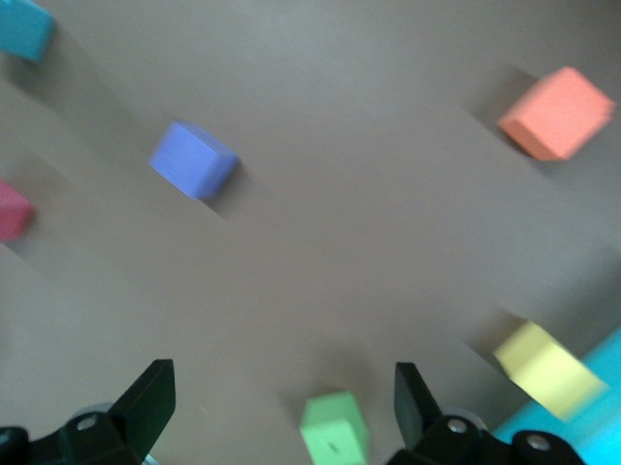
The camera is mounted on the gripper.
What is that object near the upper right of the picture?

It is an orange-red block.

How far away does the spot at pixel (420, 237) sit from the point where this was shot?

444 millimetres

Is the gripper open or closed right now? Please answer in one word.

Open

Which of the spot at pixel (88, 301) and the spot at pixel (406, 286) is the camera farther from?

the spot at pixel (88, 301)

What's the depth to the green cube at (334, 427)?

439 millimetres

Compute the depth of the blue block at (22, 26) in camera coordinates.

448 millimetres

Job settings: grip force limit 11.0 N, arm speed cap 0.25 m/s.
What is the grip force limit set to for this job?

11.0 N

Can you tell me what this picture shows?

A robot gripper's two black fingers reach in over a plain grey surface with several colourful blocks scattered across it.

